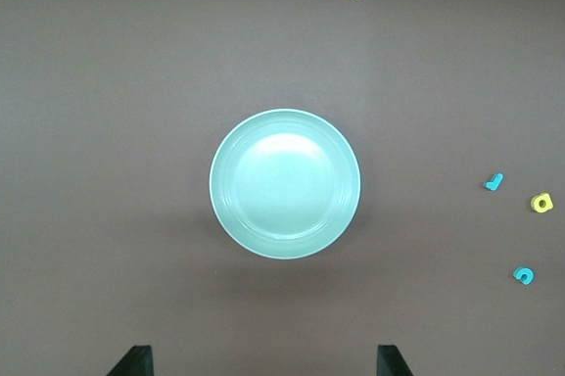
If the hand keeps moving straight where it points, how far until the fingertips are level with the green plate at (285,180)?
Answer: Approx. 35.8 cm.
In the camera's picture, would you move the gripper up or down to point at the green plate?
Answer: Up.
Side offset from my fingertips to the green plate?
Answer: Right by 0.4 cm.
